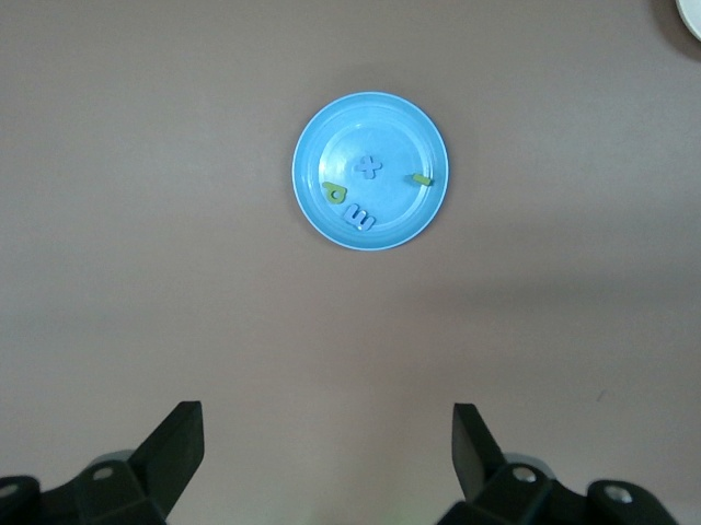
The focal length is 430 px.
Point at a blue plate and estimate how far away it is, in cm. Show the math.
Location: (370, 158)
Edges: (370, 92), (370, 249)
Size in the image = 249 - 92 = 157 px
Actual size ≈ 19.9 cm
Depth = focal length * actual size / size in the image = 430 * 19.9 / 157 = 54.5 cm
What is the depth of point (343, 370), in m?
0.62
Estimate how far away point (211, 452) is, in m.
0.66
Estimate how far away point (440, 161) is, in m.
0.54
